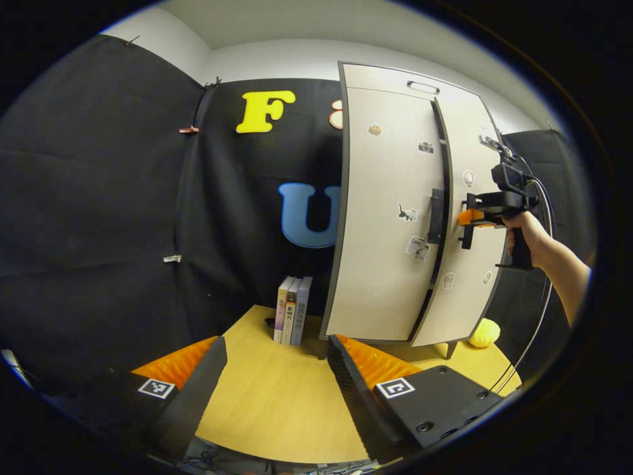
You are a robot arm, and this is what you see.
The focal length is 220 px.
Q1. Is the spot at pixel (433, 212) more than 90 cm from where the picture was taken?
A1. no

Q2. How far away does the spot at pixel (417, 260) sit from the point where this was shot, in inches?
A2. ~19.8 in

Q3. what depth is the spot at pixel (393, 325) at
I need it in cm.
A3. ~53.4 cm

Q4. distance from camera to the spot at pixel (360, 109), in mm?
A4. ~464 mm

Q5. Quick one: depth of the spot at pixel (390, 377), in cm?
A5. ~8.3 cm

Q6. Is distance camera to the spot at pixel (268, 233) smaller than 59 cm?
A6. no

